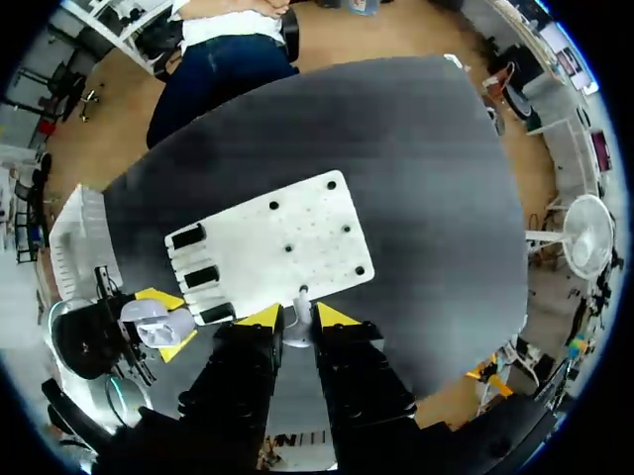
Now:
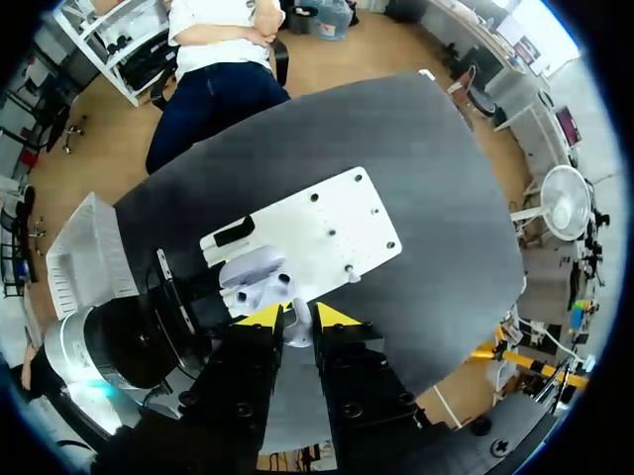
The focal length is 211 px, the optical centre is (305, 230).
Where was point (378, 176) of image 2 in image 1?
[361, 184]
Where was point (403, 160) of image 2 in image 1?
[399, 166]
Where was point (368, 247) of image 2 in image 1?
[331, 269]
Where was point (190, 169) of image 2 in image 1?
[162, 162]
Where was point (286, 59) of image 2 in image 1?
[297, 32]
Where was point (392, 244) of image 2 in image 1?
[362, 270]
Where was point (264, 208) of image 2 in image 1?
[222, 212]
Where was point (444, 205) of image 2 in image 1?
[443, 228]
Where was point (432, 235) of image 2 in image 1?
[419, 263]
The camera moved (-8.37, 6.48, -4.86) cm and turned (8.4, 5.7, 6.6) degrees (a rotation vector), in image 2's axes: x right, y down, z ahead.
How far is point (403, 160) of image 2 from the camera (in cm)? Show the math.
Match in image 1: (399, 166)
Lens distortion: too large to triangulate
Estimated depth ≈ 34.8 cm
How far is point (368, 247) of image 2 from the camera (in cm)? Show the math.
Match in image 1: (331, 269)
Lens distortion: small
Without the rotation = (331, 269) rotated by (-8.4, -5.7, -6.6) degrees = (317, 299)
Shift in y = 299 - 247 = 52 px
Pixels from centre = 299 - 230 = 69 px
Depth = (focal length * move down - pixels from centre * move ahead) / shift = (211 * 6.48 - 69 * (-4.86)) / 52 = (1367.28 - (-335.34)) / 52 = 1702.62 / 52 = 32.7 cm
